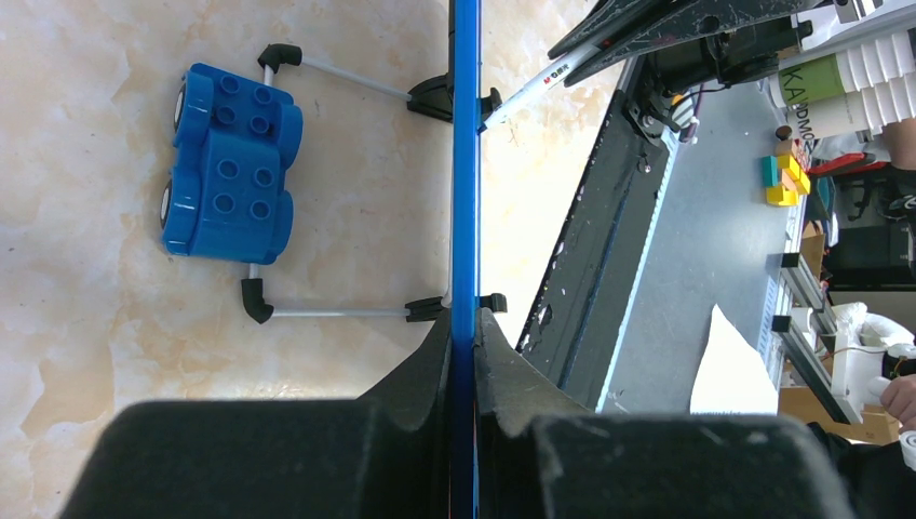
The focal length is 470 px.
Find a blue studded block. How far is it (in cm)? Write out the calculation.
Location: (237, 141)
Edge pixels: (222, 258), (244, 78)
Apparent size = √((244 - 222)² + (258 - 78)²) = 181 px
True size ≈ 9.3 cm
Distance from the camera = focal length · true size / apparent size = 470 · 9.3 / 181 = 24.1 cm
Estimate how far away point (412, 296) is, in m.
0.32
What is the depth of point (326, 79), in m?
0.29
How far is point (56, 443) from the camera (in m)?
0.20
